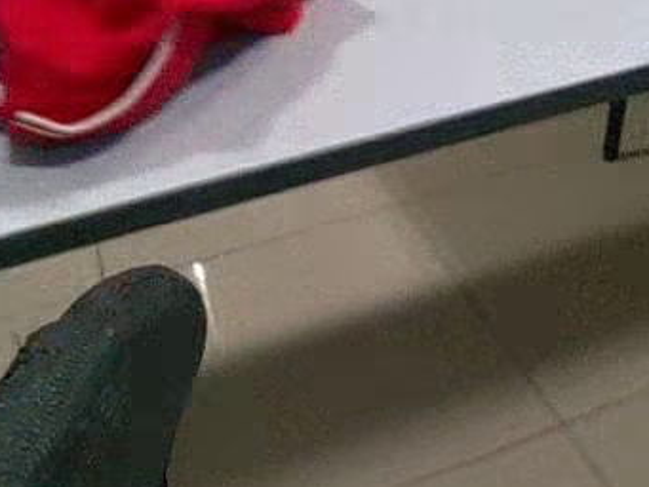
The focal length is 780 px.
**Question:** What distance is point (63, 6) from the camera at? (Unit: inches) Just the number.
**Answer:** 12.4

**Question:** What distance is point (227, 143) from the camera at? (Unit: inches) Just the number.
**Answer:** 12.2

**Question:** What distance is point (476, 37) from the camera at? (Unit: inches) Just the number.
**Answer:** 14.8

